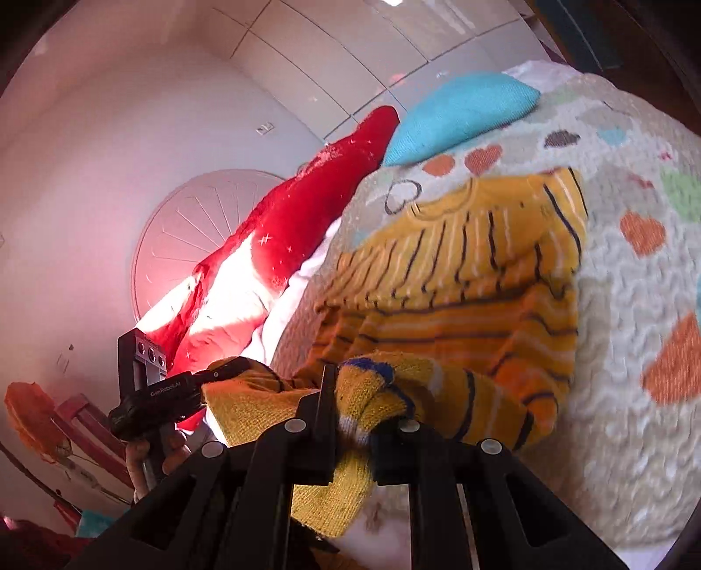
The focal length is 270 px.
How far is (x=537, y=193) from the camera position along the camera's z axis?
9.57 inches

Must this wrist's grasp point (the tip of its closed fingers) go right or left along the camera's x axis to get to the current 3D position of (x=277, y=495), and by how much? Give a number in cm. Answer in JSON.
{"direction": "left", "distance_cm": 1.7}

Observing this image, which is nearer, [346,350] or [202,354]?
[346,350]

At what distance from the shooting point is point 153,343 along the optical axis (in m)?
0.286

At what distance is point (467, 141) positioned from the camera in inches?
19.65

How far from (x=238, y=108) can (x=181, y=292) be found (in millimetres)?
1728

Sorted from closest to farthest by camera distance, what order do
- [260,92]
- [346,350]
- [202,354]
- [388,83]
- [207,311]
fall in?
1. [346,350]
2. [202,354]
3. [207,311]
4. [388,83]
5. [260,92]

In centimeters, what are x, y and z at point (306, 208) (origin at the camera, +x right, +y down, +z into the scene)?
(-11.7, -27.8, 76.4)

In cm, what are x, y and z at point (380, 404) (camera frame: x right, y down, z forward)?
(1.1, 3.5, 8.7)

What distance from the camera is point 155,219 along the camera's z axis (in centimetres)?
122.8

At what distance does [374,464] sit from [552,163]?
1.439ft

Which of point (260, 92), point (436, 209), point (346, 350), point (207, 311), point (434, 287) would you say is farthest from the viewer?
point (260, 92)

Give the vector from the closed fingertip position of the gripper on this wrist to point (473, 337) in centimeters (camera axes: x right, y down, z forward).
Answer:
(11.4, -0.4, 9.3)

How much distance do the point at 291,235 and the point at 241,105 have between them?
189.9cm

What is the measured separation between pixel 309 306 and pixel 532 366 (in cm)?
44.7

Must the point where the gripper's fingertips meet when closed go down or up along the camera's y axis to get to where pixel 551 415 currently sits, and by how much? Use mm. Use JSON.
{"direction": "down", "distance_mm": 41}

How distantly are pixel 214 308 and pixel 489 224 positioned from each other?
2.206 feet

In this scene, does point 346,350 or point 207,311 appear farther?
point 207,311

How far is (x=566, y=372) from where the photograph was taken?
143mm

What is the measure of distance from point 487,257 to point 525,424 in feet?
0.602

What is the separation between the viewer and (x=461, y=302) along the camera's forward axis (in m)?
0.259

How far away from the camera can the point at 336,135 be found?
2.146 meters

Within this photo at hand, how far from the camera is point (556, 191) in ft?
0.693

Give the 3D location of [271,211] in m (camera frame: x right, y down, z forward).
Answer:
(-0.236, -0.286, 0.793)

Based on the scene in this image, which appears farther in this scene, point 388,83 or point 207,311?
point 388,83

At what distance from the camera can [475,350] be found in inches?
8.42

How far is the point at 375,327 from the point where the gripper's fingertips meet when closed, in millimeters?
211
